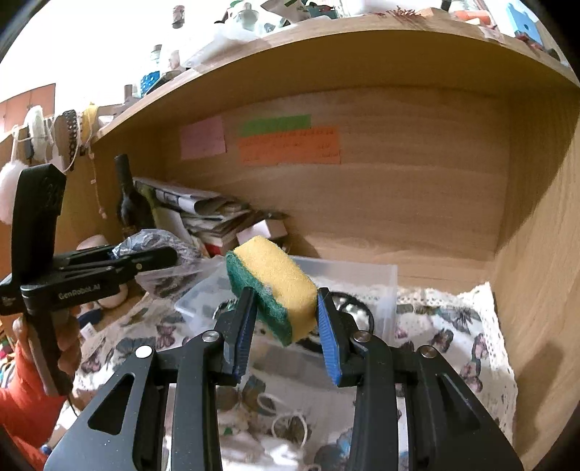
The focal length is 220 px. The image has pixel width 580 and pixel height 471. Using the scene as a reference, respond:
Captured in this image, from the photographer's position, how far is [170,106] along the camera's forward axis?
0.25 meters

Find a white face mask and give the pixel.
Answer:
(286, 451)

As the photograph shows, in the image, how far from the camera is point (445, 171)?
28.2 cm

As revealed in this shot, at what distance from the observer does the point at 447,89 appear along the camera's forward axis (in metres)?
0.22

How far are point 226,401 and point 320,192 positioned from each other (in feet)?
1.18

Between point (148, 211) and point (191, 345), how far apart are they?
378mm

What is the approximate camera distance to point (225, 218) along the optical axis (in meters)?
0.39

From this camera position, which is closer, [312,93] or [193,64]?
[193,64]

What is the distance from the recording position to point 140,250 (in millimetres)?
174

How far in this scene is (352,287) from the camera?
0.34m

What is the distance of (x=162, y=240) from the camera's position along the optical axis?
0.591 ft

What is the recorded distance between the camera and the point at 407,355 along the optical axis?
0.07 meters

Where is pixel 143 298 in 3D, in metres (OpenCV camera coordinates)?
(-0.284, 0.117, 0.373)

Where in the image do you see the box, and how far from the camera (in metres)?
[381, 290], 0.325 metres

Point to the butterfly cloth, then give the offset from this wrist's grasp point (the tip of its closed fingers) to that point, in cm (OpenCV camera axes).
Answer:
(453, 333), offset (23.3, 9.3, 9.3)

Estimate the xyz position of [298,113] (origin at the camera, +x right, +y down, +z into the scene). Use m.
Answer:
(0.025, -0.222, 0.348)

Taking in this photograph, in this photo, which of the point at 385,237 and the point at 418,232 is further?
the point at 385,237

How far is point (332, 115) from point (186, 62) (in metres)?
0.25

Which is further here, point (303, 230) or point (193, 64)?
point (303, 230)

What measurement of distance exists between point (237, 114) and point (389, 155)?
0.30m
